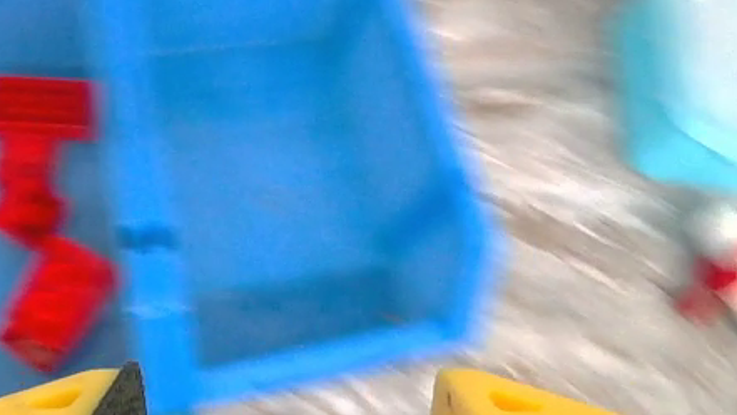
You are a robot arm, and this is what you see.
Question: How far does the red lego seen at (71, 283) lie from the point of view of this shot (inches)? Tell me briefly.
Answer: The distance between the lens and the red lego seen at (71, 283) is 12.9 inches.

Question: I'm curious how wide the red lego seen at (71, 283) is. Give it in inches. Tell me briefly.
Answer: The red lego seen at (71, 283) has a width of 1.5 inches.

Question: Figure out the length of the red lego seen at (71, 283). Give it in inches. Tell me briefly.
Answer: At full length, the red lego seen at (71, 283) measures close to 2.5 inches.

Question: What's the depth to the blue tray seen at (274, 186) (inches)? Tell me briefly.
Answer: The blue tray seen at (274, 186) lies at roughly 16.1 inches from the camera.

